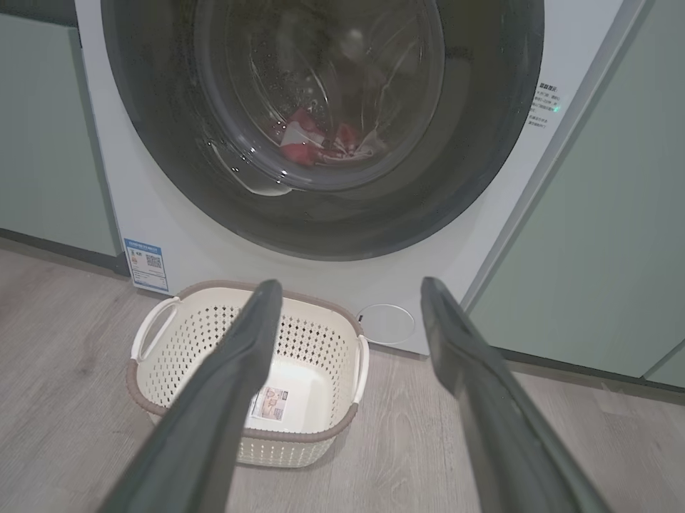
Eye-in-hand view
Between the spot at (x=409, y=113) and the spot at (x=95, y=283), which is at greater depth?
the spot at (x=95, y=283)
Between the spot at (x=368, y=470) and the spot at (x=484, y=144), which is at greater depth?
the spot at (x=368, y=470)
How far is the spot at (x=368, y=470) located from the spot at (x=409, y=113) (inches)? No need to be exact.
around 21 inches
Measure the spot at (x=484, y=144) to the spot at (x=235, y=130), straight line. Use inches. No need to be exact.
around 13 inches
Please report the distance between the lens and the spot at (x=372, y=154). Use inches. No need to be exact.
around 22 inches
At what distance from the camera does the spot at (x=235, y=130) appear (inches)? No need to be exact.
around 20 inches
